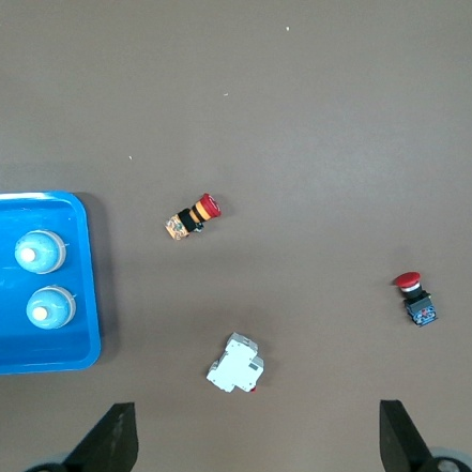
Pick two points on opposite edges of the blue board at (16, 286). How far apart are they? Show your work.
Physical span ≈ 25.9 cm
Edges: (11, 194), (21, 373)
Span in pixels = √((21 - 11)² + (373 - 194)²) = 179 px
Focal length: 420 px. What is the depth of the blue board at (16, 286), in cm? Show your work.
Depth = focal length · physical span / span in pixels = 420 · 25.9 / 179 = 60.8 cm
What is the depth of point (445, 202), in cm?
63.3
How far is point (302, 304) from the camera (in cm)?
64.6
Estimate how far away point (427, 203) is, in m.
0.63
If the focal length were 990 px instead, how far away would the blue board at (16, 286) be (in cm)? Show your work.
Depth = focal length · physical span / span in pixels = 990 · 25.9 / 179 = 143.2 cm
